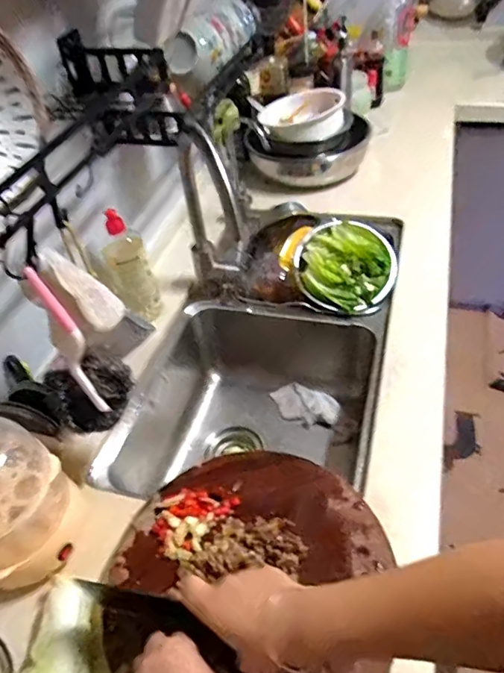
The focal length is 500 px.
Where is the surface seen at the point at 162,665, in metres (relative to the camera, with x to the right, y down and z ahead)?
(-0.074, 0.274, 0.420)

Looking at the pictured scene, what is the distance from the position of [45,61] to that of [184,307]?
44.9 cm

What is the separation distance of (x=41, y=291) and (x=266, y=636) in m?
0.379

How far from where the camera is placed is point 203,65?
2.954ft

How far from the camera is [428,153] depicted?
50.89 inches

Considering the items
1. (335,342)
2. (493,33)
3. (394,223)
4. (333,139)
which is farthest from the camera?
(493,33)

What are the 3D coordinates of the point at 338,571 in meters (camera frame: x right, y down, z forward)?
(0.094, 0.255, 0.547)

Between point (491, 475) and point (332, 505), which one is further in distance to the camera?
point (491, 475)

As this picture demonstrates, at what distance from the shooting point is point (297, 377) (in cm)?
101.5

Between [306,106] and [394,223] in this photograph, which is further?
[306,106]

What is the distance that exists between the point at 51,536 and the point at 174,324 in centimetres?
44.1

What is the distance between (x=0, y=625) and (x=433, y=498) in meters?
0.550

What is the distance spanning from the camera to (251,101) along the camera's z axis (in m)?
1.235

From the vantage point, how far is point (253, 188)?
1262mm

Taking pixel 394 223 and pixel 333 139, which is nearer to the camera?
pixel 394 223

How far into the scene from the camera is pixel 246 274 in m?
1.087

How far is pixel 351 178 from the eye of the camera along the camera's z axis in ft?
4.044

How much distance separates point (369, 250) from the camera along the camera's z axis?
936mm

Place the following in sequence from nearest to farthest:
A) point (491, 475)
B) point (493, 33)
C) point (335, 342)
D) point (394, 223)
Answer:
point (335, 342) → point (394, 223) → point (491, 475) → point (493, 33)

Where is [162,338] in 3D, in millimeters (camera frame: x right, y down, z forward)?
(-164, 3, 927)

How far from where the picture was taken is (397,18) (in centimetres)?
148.6

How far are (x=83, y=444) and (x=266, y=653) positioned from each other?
1.493ft

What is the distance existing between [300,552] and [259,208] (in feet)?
2.623
